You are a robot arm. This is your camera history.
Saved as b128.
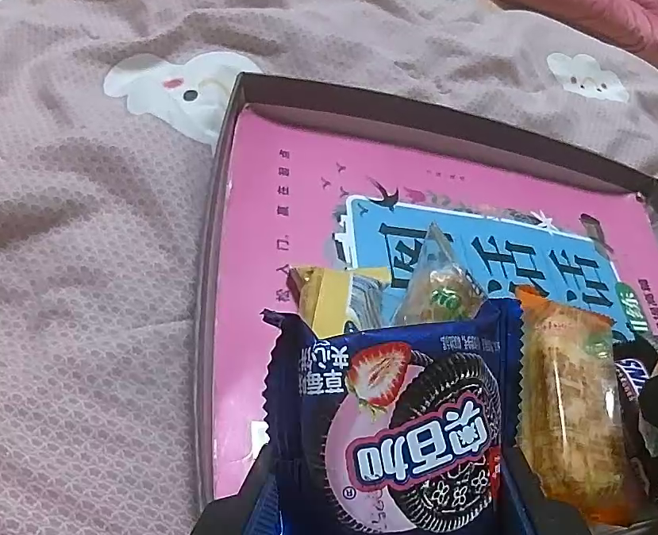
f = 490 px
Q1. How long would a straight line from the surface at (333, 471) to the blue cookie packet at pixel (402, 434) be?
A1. 16 mm.

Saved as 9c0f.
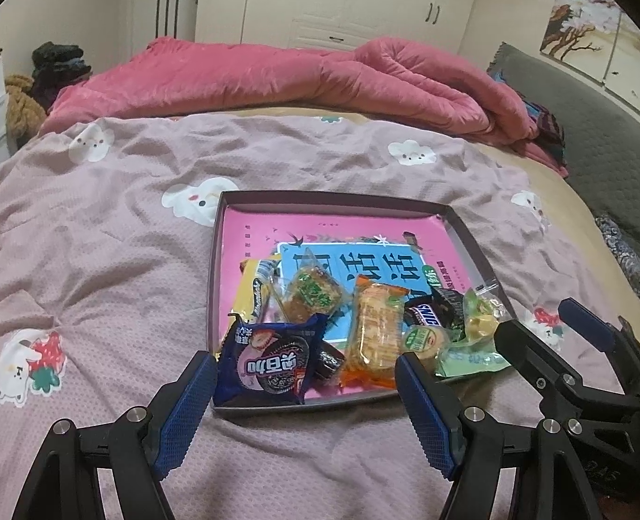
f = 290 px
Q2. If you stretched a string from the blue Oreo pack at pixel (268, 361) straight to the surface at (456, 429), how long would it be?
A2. 128 mm.

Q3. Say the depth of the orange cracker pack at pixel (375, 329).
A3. 224 mm.

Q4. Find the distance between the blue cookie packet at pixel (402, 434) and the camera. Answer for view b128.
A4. 96 mm.

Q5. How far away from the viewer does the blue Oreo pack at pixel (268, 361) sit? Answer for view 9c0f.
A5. 170 mm.

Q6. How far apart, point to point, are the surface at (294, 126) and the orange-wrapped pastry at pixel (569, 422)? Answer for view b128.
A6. 196 mm.

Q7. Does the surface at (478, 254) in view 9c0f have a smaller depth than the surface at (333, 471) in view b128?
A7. No.

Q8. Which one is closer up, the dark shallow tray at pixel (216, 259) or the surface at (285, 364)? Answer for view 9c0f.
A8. The surface at (285, 364).

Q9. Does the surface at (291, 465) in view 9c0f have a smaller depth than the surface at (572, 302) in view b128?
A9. Yes.

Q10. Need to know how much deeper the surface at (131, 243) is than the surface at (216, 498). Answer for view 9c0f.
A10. 109 mm.

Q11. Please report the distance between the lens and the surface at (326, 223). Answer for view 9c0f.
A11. 335 mm.

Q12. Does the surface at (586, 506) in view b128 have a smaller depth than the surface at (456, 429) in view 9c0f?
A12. No.

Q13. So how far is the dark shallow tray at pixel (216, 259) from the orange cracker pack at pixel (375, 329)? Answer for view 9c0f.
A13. 152 mm.

